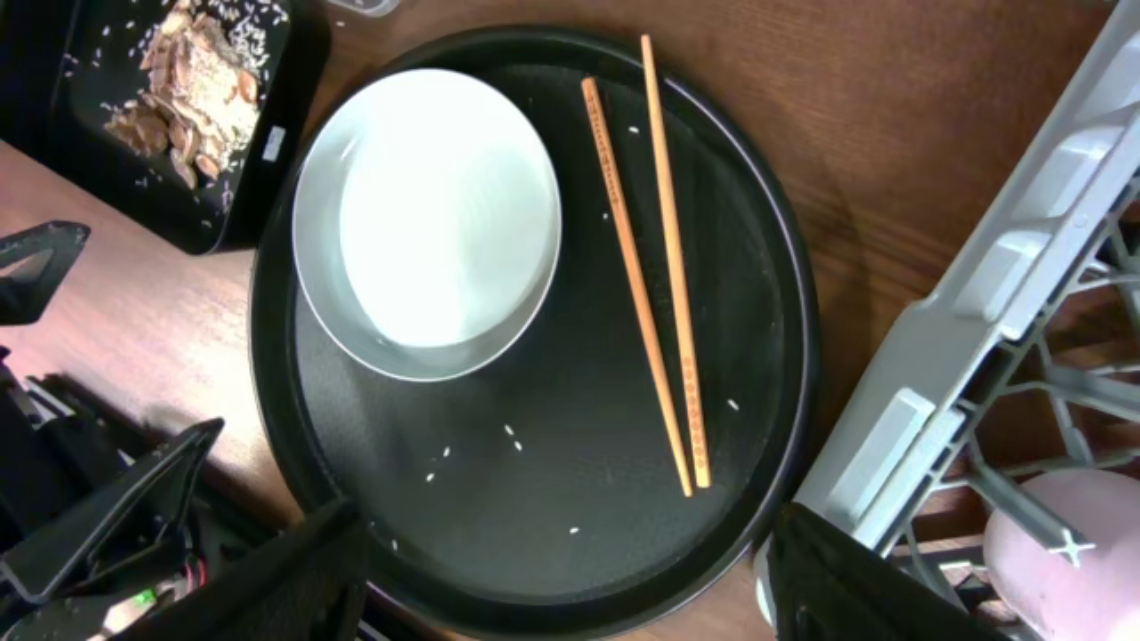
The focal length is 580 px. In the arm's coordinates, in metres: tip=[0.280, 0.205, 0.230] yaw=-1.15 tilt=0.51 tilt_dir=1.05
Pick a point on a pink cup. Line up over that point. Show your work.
Pink cup: at (1091, 579)
Where the gripper would land: (700, 373)
Error right in the picture ≈ 0.140 m
Error up in the picture ≈ -0.057 m
Picture right, in the arm's axes = (cos(yaw), sin(yaw)) = (cos(-1.15), sin(-1.15)) = (0.408, -0.913)
Picture up, in the arm's axes = (-sin(yaw), cos(yaw)) = (0.913, 0.408)
Move = error right · picture right + error up · picture up = 0.140 · (0.408, -0.913) + (-0.057) · (0.913, 0.408) = (0.005, -0.151) m
New position = tip + move = (0.280, 0.205) + (0.005, -0.151) = (0.285, 0.054) m
Length of the move = √(0.005² + (-0.151)²) = 0.151 m
Lined up to begin with (within 0.02 m)? 0.151 ≥ 0.02, so no
